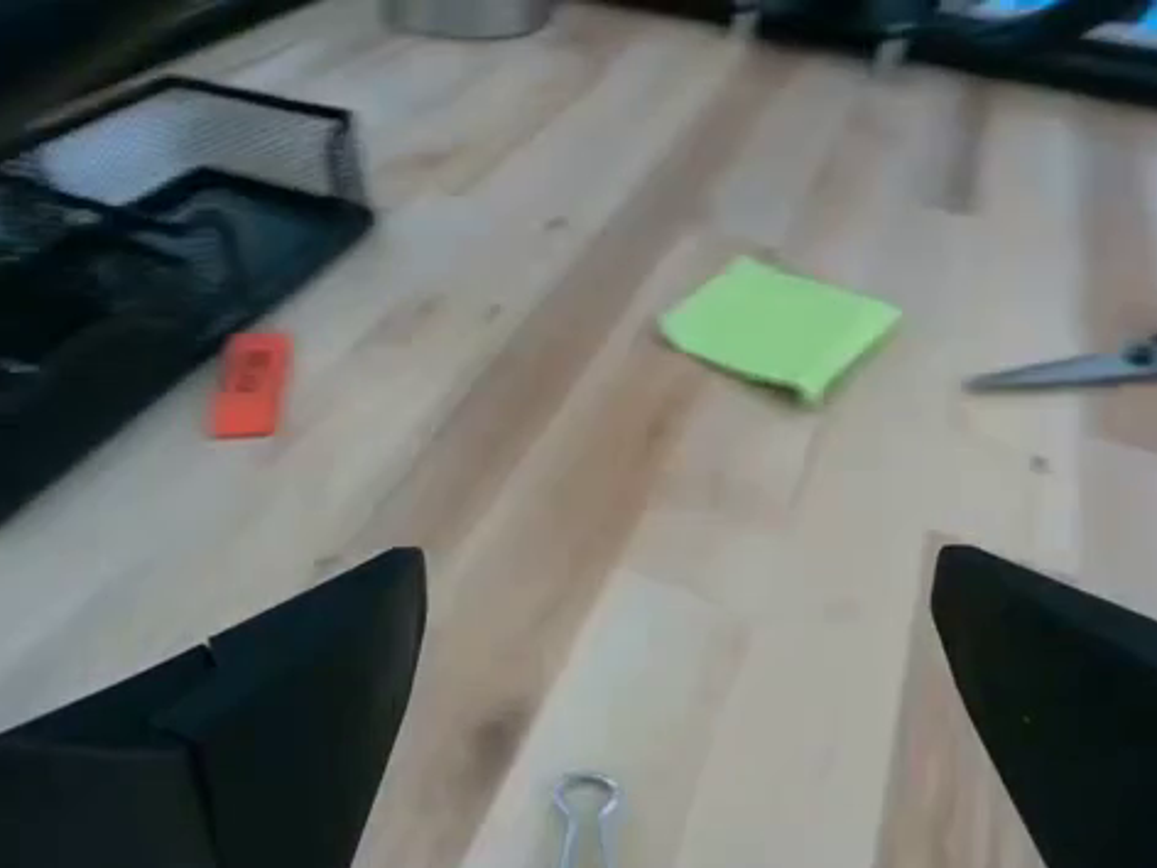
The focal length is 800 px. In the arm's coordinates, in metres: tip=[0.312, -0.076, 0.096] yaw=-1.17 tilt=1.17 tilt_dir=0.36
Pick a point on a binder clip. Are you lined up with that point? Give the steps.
Binder clip: at (584, 805)
Going straight down, the gripper lands at: (614, 866)
Error right in the picture: about -0.007 m
Error up in the picture: about 0.014 m
Picture right, in the arm's axes = (cos(yaw), sin(yaw)) = (cos(-1.17), sin(-1.17)) = (0.390, -0.921)
Picture up, in the arm's axes = (-sin(yaw), cos(yaw)) = (0.921, 0.390)
Move = error right * picture right + error up * picture up = -0.007 * (0.390, -0.921) + 0.014 * (0.921, 0.390) = (0.010, 0.012) m
Goal = tip + move = (0.312, -0.076) + (0.010, 0.012) = (0.322, -0.064) m
Length of the move = sqrt(0.010^2 + 0.012^2) = 0.016 m
Lined up (within 0.02 m)? 0.016 < 0.02, so yes
